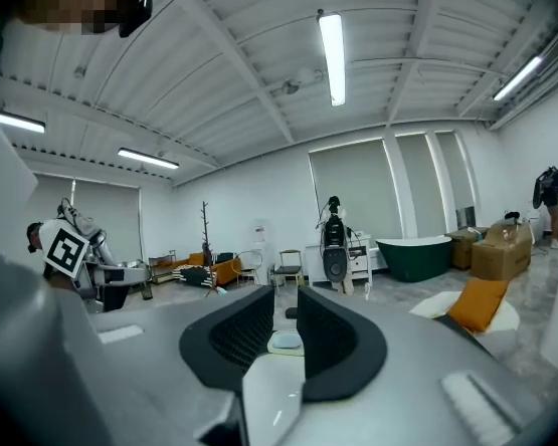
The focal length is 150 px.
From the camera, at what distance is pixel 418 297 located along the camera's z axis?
1.234 meters

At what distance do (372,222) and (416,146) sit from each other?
5.563ft

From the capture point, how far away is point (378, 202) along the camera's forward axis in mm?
2311

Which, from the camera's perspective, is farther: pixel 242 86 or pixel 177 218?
pixel 177 218

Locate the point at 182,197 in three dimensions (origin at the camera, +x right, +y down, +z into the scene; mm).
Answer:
(-2598, -658, 3714)

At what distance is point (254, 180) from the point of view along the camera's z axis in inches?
118.48

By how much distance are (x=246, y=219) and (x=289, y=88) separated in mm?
2383

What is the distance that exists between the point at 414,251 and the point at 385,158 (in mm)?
1706

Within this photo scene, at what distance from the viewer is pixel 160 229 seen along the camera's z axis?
11.081ft

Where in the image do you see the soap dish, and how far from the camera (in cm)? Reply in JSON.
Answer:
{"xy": [286, 341], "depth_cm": 39.1}

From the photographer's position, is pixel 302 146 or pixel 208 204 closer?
pixel 302 146

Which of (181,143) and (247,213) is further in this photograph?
(247,213)

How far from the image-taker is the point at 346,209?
2502mm

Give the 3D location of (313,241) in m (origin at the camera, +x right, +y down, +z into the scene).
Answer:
(0.605, 0.335, 2.660)

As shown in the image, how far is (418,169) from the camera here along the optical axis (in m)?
1.982

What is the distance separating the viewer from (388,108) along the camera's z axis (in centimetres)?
171.9

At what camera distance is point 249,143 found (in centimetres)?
266.4

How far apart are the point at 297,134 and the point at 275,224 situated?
1715 millimetres
